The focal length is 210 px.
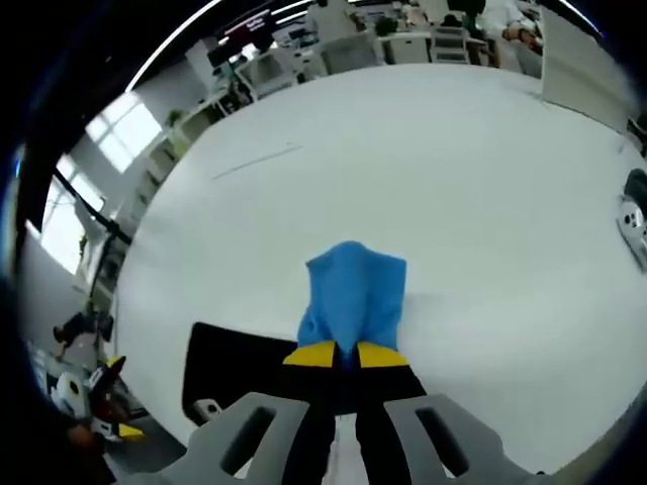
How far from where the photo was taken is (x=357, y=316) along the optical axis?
4.18 inches

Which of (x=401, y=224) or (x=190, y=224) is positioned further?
(x=190, y=224)

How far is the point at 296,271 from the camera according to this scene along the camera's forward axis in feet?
0.84

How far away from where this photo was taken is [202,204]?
429mm

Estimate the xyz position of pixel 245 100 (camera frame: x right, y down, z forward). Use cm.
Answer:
(-170.5, -277.8, 307.7)

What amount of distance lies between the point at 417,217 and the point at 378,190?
0.07 m

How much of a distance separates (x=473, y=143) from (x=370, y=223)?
248mm

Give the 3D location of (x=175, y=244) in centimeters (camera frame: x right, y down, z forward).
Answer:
(-36.7, -0.7, 39.1)

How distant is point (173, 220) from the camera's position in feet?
1.50

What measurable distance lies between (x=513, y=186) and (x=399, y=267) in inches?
10.18

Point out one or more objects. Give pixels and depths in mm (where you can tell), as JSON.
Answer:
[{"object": "mirror", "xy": [236, 366]}, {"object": "blue cleaning cloth", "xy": [352, 301], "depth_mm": 109}]

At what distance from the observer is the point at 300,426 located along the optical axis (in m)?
0.05

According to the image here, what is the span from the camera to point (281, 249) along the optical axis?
28.1cm

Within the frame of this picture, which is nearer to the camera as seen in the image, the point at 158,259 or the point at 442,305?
the point at 442,305

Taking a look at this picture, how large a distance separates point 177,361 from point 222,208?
0.30 m

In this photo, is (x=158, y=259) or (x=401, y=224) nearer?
(x=401, y=224)

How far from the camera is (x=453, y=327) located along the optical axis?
17.2 centimetres

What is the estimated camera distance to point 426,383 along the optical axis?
0.15 meters
